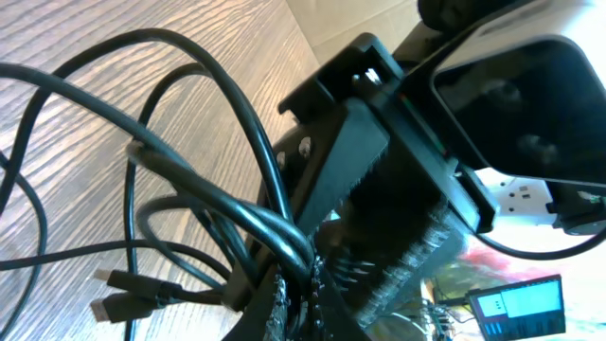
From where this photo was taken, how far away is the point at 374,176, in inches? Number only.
5
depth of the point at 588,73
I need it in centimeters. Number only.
6
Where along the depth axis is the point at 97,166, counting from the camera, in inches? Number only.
11
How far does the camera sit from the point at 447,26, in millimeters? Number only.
151
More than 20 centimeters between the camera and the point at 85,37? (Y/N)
Y.
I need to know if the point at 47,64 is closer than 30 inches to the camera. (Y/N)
Y.
